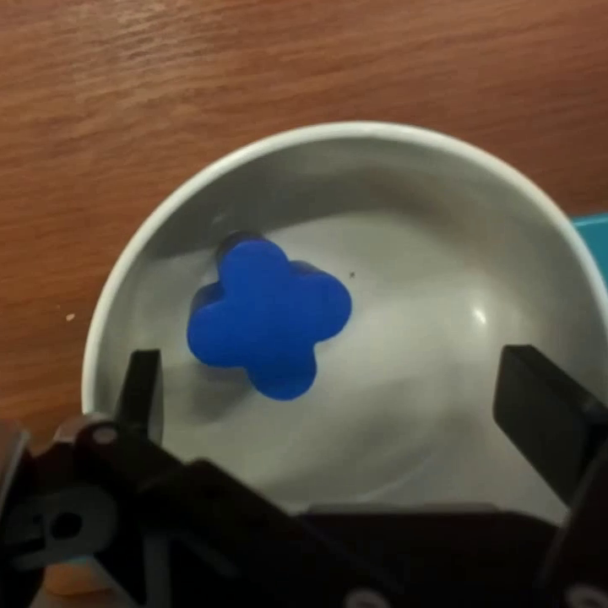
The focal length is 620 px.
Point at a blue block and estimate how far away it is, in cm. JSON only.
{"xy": [268, 316], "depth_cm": 17.4}
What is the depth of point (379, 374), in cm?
20.1
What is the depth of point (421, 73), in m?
0.202
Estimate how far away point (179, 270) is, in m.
0.184
